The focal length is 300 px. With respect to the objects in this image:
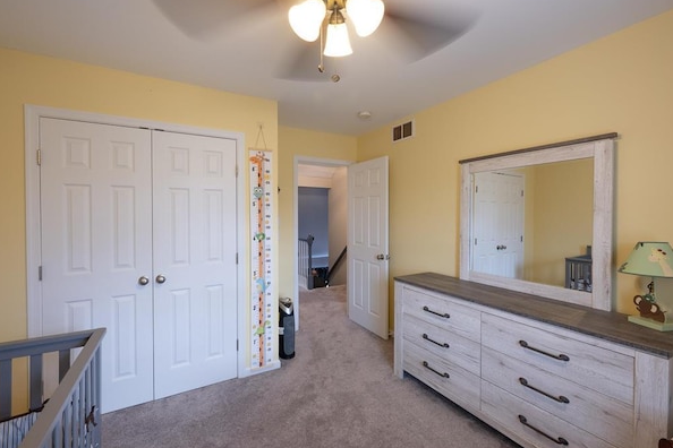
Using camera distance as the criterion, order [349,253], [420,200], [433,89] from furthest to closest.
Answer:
[349,253], [420,200], [433,89]

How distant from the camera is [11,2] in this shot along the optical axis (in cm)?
148

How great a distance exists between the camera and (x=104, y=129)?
2.08m

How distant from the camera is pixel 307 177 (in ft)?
22.6

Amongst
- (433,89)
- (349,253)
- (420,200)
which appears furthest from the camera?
(349,253)

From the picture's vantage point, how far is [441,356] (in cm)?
212

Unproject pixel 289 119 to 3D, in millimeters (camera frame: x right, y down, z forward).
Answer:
(-499, -1122, 3206)

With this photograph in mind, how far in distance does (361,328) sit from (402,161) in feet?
6.65

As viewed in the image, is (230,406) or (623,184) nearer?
(623,184)

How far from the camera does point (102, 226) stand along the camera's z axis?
209cm

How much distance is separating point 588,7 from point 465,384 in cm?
225

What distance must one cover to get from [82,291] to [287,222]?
6.50 feet

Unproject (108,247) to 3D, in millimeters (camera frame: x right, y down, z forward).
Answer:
(-1589, 164, 2099)

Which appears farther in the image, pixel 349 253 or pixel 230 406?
pixel 349 253

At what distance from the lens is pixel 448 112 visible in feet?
8.71

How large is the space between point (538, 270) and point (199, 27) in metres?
2.52

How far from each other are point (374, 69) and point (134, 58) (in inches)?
62.1

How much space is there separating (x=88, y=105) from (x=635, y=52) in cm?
332

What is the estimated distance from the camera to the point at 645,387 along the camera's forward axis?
1202 millimetres

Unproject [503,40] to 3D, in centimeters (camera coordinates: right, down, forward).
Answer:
(98, -107, 172)

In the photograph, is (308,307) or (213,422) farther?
(308,307)

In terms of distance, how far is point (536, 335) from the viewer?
1.58 m

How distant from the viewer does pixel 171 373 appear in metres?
2.29
